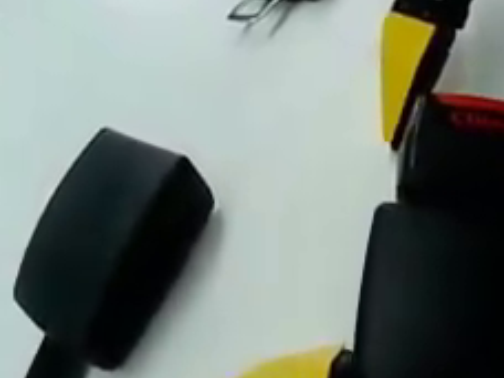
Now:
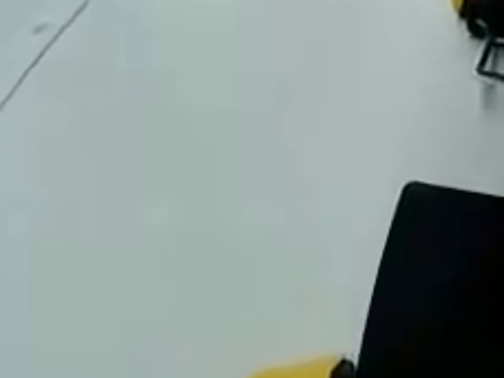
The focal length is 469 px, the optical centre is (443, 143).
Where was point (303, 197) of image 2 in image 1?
[65, 148]
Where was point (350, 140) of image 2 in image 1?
[108, 105]
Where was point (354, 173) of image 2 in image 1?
[101, 129]
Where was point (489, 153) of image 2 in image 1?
[199, 109]
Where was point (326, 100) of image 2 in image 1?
[106, 77]
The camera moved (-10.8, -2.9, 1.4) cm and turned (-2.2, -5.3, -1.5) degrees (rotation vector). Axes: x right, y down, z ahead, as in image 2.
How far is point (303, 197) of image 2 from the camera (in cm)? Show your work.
In image 1: (65, 148)
Lens distortion: too large to triangulate
Depth by eye ≈ 16.7 cm
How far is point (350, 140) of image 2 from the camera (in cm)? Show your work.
In image 1: (108, 105)
Lens distortion: too large to triangulate
Depth by eye ≈ 18.6 cm
